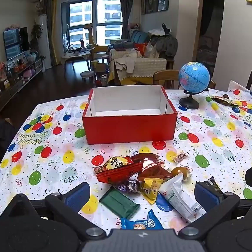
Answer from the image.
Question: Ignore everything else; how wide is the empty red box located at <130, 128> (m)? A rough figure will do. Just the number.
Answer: 0.28

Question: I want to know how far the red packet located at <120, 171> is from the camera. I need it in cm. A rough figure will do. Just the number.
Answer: 36

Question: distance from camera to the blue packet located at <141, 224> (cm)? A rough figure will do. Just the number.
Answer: 29

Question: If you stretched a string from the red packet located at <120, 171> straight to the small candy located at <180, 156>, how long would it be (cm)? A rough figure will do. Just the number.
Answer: 19

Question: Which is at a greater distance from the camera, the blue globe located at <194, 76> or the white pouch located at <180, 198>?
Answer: blue globe

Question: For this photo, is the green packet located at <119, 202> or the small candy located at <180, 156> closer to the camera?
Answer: green packet

